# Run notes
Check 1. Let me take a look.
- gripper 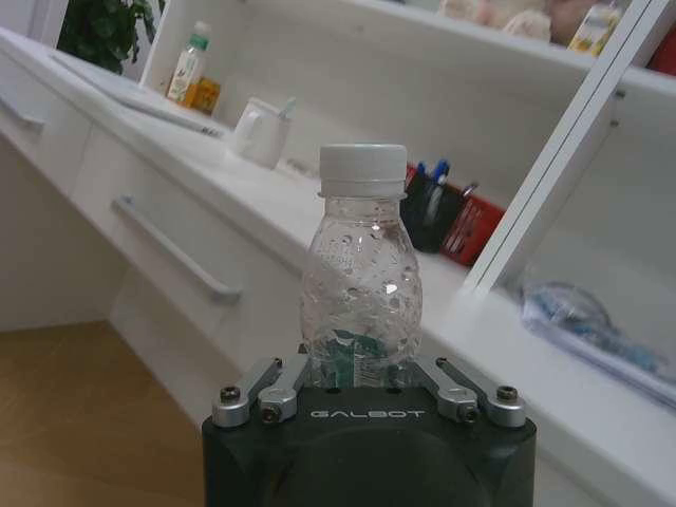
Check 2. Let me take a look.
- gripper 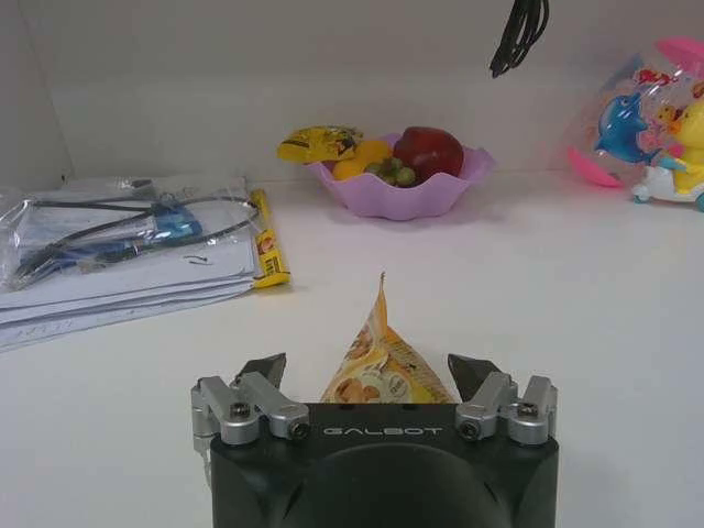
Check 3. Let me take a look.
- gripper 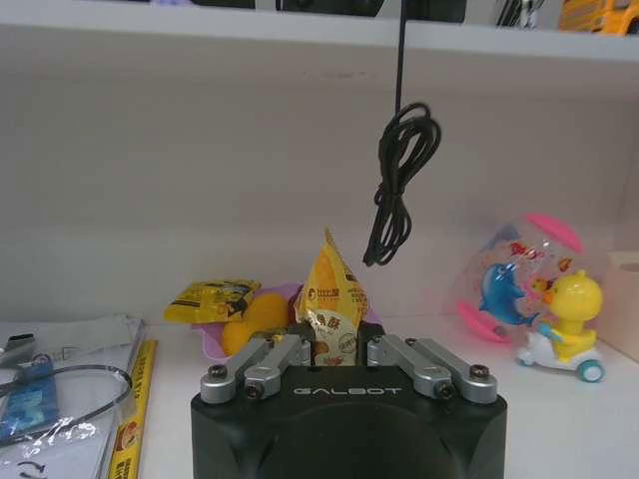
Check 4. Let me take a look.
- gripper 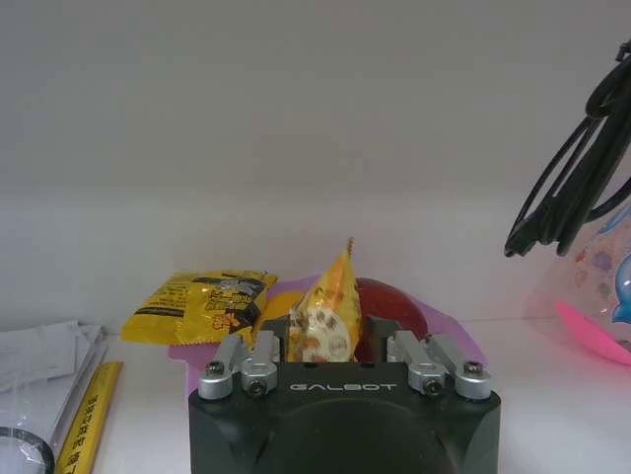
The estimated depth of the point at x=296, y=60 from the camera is 36.3 cm.
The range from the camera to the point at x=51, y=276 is 40.2 cm.
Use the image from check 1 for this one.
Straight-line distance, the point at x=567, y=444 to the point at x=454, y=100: 78.0 cm.
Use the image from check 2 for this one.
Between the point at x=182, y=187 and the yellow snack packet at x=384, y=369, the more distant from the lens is the point at x=182, y=187.
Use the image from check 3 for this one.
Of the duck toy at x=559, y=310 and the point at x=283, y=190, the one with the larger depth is the point at x=283, y=190.
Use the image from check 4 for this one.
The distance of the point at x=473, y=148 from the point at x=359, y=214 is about 14.0 cm.
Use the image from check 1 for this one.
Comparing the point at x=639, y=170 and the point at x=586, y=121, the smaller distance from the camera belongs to the point at x=586, y=121.
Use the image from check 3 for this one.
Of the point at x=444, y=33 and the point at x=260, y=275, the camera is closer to the point at x=444, y=33.
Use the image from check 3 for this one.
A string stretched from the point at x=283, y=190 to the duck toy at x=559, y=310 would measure 36.8 cm.
